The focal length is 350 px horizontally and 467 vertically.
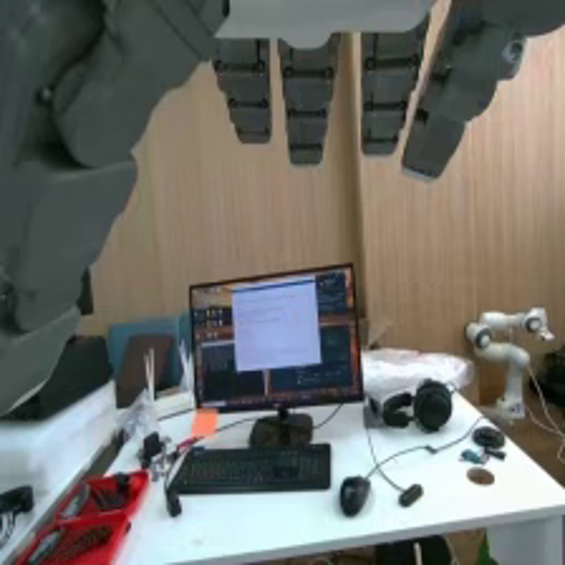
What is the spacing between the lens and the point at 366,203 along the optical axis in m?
2.543

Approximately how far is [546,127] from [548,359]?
1351mm

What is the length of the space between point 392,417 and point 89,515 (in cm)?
84.7

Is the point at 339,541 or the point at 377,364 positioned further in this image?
the point at 377,364

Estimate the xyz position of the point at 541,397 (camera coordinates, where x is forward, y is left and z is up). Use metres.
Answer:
(2.693, -2.004, -0.687)

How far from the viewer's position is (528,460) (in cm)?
85.5

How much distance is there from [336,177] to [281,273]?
5.885ft

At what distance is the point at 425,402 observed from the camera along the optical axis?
1.018 meters

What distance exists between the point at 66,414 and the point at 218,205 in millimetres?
1826

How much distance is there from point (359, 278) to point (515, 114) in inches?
58.88

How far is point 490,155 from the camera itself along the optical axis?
2.590 meters

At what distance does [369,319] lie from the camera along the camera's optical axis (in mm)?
2412

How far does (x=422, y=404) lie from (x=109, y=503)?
0.886 meters

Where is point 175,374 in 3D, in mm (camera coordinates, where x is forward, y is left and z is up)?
(2422, 777, -493)

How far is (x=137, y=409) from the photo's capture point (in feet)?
3.743

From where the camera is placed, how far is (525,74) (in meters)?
2.586

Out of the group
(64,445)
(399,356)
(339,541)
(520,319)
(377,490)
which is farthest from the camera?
(520,319)

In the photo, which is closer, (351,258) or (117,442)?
(117,442)

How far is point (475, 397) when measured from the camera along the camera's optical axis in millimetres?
2657

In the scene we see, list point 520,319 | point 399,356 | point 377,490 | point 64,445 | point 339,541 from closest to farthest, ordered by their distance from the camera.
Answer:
point 339,541
point 377,490
point 64,445
point 399,356
point 520,319

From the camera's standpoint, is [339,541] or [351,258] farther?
[351,258]

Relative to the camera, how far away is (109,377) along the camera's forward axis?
132.5 cm

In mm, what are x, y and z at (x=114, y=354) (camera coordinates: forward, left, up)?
(2575, 1282, -413)
